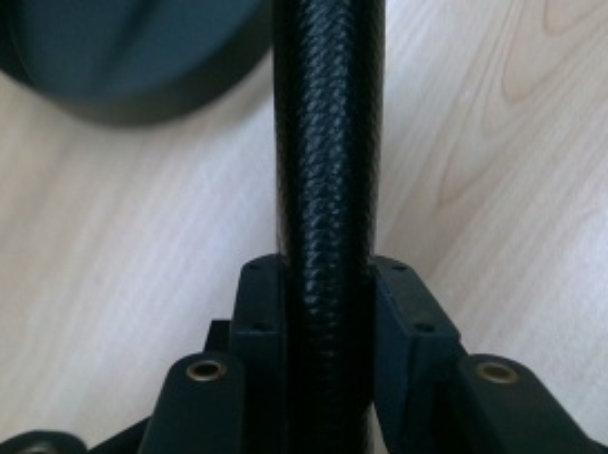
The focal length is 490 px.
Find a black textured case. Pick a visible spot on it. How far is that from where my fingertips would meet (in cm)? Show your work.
Where the fingertips would meet: pixel (317, 299), depth: about 11.4 cm
Black textured case: pixel (328, 168), depth: about 9.0 cm
Forward = object depth - fingertip depth = 9.0 - 11.4 = -2.4 cm
Right of the fingertips: about 0.0 cm
Down from the fingertips: about -2.6 cm
Total distance = sqrt(forward^2 + right^2 + down^2) = sqrt((-2.4)^2 + 0.0^2 + (-2.6)^2) = 3.5 cm
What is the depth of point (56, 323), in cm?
21.9
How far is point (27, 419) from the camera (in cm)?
21.8
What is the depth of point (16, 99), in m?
0.237
